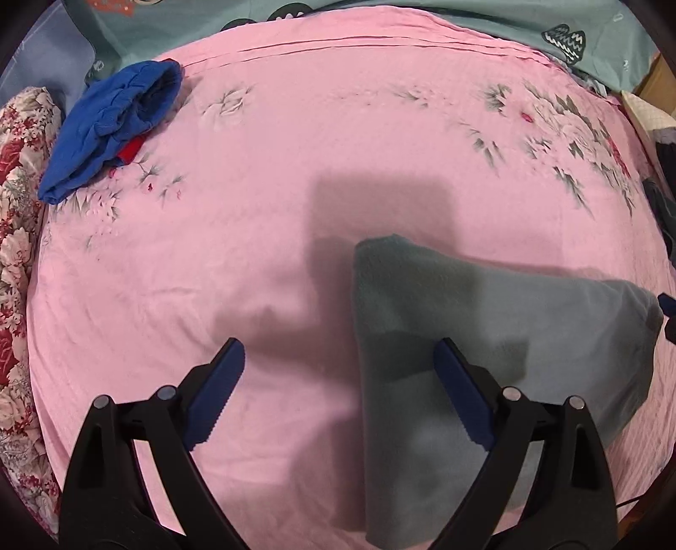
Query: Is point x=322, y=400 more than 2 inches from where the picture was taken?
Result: Yes.
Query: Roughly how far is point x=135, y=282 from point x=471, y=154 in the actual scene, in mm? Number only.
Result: 285
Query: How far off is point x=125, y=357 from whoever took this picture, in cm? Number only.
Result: 14.0
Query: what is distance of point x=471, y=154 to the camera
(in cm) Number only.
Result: 17.7
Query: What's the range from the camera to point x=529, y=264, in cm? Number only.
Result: 15.0
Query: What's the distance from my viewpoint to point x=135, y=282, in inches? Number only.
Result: 6.2
